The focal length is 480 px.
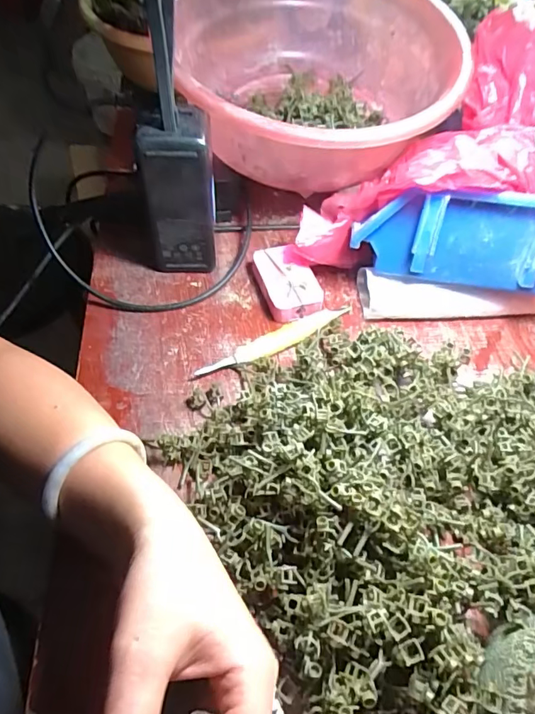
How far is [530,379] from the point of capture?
374mm

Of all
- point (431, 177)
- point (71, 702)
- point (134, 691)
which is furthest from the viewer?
point (431, 177)

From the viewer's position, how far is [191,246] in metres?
0.425

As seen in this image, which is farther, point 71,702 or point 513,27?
point 513,27

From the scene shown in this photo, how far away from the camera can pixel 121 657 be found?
0.598 feet

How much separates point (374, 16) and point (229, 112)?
26.3 cm

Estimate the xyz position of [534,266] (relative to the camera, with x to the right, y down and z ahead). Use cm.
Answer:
(21.1, -7.1, 38.4)

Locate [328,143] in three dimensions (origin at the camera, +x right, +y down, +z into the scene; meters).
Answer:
(0.044, -0.154, 0.358)

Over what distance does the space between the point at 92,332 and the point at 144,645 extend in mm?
283

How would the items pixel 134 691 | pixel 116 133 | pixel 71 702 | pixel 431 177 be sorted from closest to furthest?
pixel 134 691 → pixel 71 702 → pixel 431 177 → pixel 116 133

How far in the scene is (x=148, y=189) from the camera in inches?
14.87

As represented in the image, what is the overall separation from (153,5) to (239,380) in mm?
249

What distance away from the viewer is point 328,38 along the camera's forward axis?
0.530m

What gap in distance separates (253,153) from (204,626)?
34.3cm

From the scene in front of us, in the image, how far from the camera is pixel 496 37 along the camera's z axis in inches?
17.34

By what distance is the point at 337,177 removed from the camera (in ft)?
1.387

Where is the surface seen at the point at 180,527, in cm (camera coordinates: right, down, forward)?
(-4.4, 8.8, 24.0)

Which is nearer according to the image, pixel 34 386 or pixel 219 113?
pixel 34 386

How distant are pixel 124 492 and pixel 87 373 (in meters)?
0.167

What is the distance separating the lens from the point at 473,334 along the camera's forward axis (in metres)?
0.433

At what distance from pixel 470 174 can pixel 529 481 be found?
0.217 metres

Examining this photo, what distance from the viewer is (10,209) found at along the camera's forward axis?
927 mm

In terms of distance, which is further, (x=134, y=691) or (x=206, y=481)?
(x=206, y=481)
